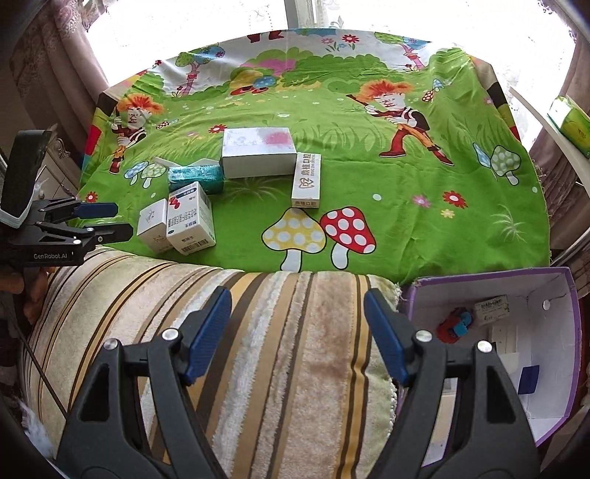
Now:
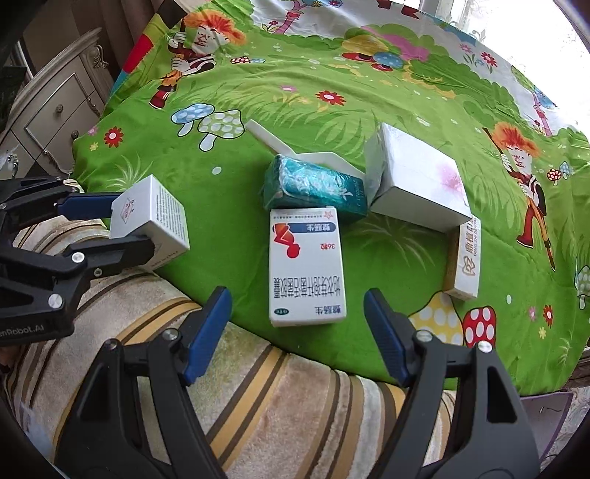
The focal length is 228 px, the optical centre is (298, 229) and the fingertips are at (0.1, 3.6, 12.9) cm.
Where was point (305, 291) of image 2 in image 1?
[181, 219]
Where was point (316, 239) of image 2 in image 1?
[187, 197]
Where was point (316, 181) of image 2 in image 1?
[187, 172]
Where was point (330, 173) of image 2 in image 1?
[198, 167]
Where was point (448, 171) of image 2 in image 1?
[276, 135]
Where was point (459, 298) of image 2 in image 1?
[307, 206]
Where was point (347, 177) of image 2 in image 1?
[210, 166]
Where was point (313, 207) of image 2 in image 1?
[187, 184]
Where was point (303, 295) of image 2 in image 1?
[180, 221]
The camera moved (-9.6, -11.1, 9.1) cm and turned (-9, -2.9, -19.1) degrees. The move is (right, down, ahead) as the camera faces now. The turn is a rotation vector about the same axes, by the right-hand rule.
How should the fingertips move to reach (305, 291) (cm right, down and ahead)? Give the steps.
In image 1: (181, 219)
Lens distortion: small
Without the rotation = (181, 219) rotated by (9, 2.9, 19.1) degrees = (207, 147)
Parallax in y = 147 − 291 = -144 px
Pixels from centre = 147 − 229 = -82 px
Depth = (focal length × move down − pixels from centre × move ahead) ÷ parallax = (228 × (-11.1) − (-82) × 9.1) ÷ (-144) = (-2530.8 − (-746.2)) ÷ (-144) = -1784.6 ÷ (-144) = 12.4 cm
Right of the camera = (x − centre x) × depth ÷ focal length = (305 − 298) × 12.4 ÷ 228 = 0.4 cm
Down from the camera = (y − centre y) × depth ÷ focal length = (291 − 229) × 12.4 ÷ 228 = 3.4 cm
From the fingertips = (right, down, depth) − fingertips = (0.4, 3.4, 12.4) − (0.1, 3.6, 12.9) = (0.3, -0.2, -0.5) cm
Between the fingers? yes
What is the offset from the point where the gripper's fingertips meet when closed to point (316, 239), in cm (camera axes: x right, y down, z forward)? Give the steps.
In image 1: (187, 197)
Lens distortion: too large to triangulate
Depth by eye ≈ 12.9 cm
Right of the camera = (x − centre x) × depth ÷ focal length = (316 − 298) × 12.9 ÷ 228 = 1.0 cm
Down from the camera = (y − centre y) × depth ÷ focal length = (239 − 229) × 12.9 ÷ 228 = 0.6 cm
From the fingertips = (right, down, depth) − fingertips = (1.0, 0.6, 12.9) − (0.1, 3.6, 12.9) = (0.9, -3.0, 0.0) cm
Between the fingers? no
